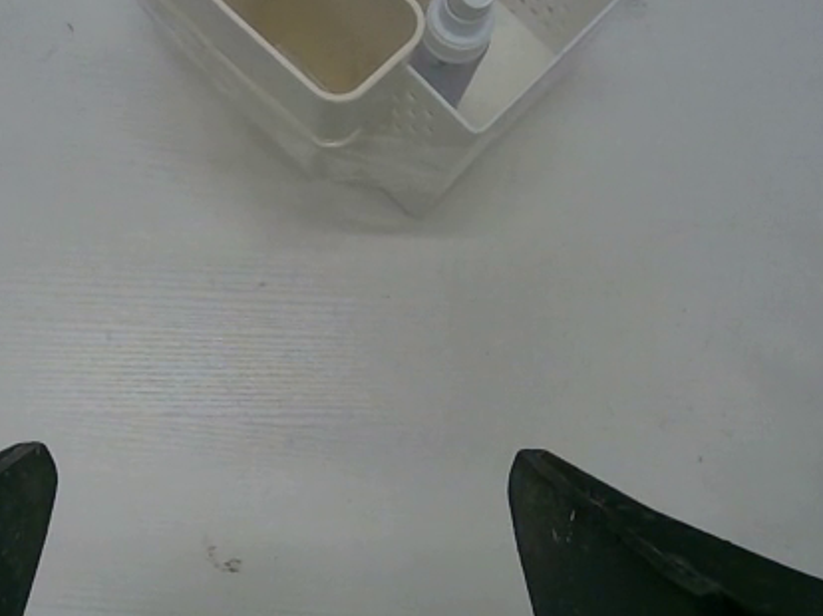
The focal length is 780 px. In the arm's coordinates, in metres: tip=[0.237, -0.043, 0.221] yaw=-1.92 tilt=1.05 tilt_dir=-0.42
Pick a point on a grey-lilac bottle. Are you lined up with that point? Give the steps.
Grey-lilac bottle: at (458, 24)
Going straight down, the gripper lands at: (244, 485)
Gap right in the image ≈ 0.076 m
Gap up in the image ≈ 0.172 m
Image right, in the arm's axes = (cos(yaw), sin(yaw)) = (cos(-1.92), sin(-1.92)) = (-0.342, -0.940)
Image up, in the arm's axes = (-sin(yaw), cos(yaw)) = (0.940, -0.342)
Move = gap right · image right + gap up · image up = 0.076 · (-0.342, -0.940) + 0.172 · (0.940, -0.342) = (0.136, -0.130) m
Goal = tip + move = (0.237, -0.043) + (0.136, -0.130) = (0.373, -0.173) m
Length of the move = √(0.136² + (-0.130)²) = 0.188 m
Lined up (within 0.02 m)? 0.188 ≥ 0.02, so no
